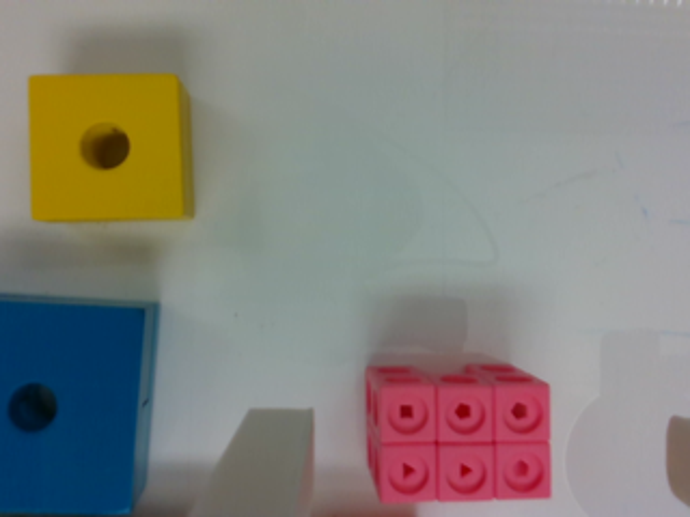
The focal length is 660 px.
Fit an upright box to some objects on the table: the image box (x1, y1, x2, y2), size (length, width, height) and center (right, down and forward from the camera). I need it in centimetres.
- pink linking cube block: [367, 366, 436, 444]; [2.2, 2.1, 3.8]; [1.9, 5.2, 24.4] cm
- pink linking cube block: [466, 364, 550, 442]; [2.2, 2.0, 3.9]; [5.9, 5.2, 24.7] cm
- yellow block: [28, 73, 194, 222]; [5.2, 4.9, 3.0]; [-8.1, -3.7, 24.2] cm

